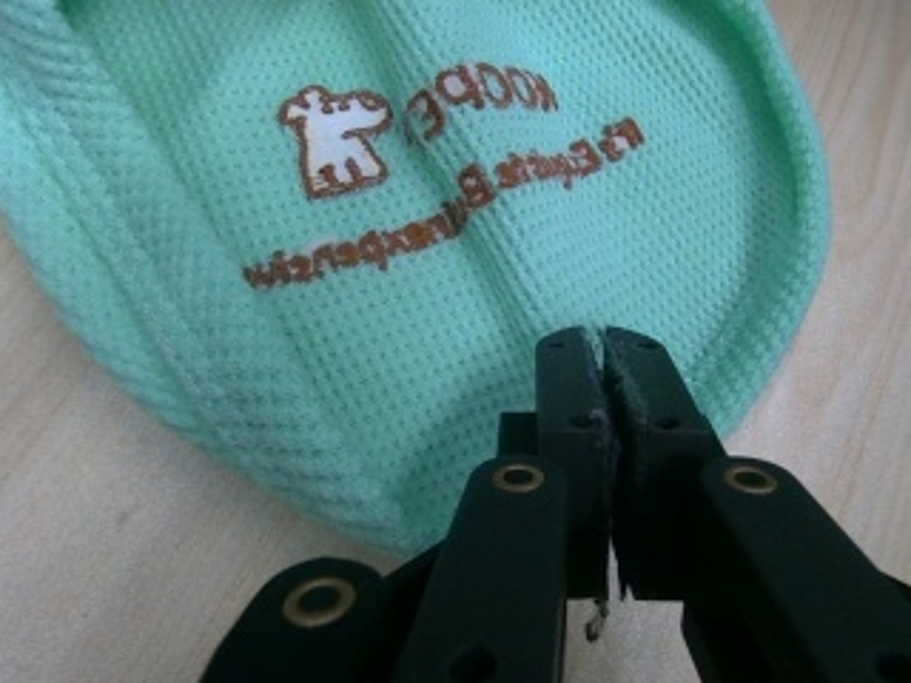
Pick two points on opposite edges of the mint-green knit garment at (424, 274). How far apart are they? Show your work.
Actual span ≈ 13.7 cm
Edges: (35, 274), (818, 274)
Apparent span = 818 - 35 = 783 px
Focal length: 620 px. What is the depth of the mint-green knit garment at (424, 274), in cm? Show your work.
Depth = focal length * actual span / apparent span = 620 * 13.7 / 783 = 10.8 cm
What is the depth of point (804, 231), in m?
0.13
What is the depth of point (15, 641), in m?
0.09
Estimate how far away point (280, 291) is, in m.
0.09
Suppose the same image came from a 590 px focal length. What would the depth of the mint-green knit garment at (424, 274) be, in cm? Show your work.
Depth = focal length * actual span / apparent span = 590 * 13.7 / 783 = 10.3 cm
